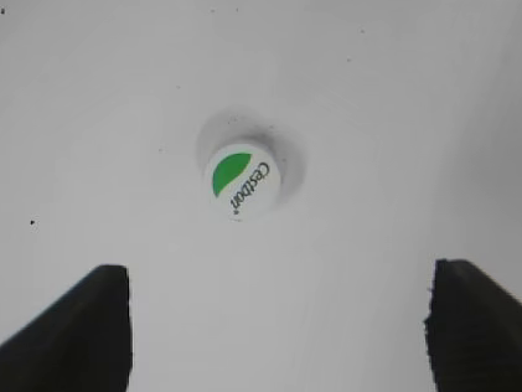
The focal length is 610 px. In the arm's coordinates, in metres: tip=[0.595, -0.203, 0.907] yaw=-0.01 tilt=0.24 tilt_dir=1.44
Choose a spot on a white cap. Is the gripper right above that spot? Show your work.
White cap: at (242, 173)
Spot straight below the gripper: (270, 188)
Error right in the picture ~ -0.011 m
Error up in the picture ~ 0.007 m
Picture right, in the arm's axes = (cos(yaw), sin(yaw)) = (cos(-0.01), sin(-0.01)) = (1.000, -0.010)
Picture up, in the arm's axes = (-sin(yaw), cos(yaw)) = (0.010, 1.000)
Move = error right * picture right + error up * picture up = -0.011 * (1.000, -0.010) + 0.007 * (0.010, 1.000) = (-0.011, 0.007) m
New position = tip + move = (0.595, -0.203) + (-0.011, 0.007) = (0.584, -0.196) m
Length of the move = sqrt((-0.011)**2 + 0.007**2) = 0.013 m
Lined up (within 0.02 m)? 0.013 < 0.02, so yes
